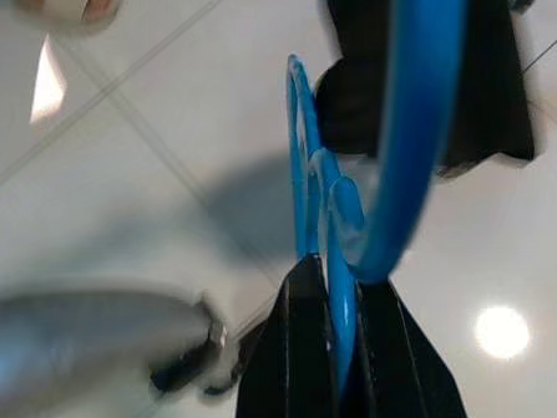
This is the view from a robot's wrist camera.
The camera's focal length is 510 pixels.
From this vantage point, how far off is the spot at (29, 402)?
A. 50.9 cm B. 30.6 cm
B.
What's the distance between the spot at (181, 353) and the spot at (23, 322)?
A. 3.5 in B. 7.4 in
B.
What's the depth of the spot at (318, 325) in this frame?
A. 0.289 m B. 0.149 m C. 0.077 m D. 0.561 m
C.
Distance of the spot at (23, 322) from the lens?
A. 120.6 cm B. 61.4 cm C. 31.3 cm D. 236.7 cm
C.
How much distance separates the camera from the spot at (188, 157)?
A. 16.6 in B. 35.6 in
B.
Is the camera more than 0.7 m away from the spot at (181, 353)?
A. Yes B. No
B.
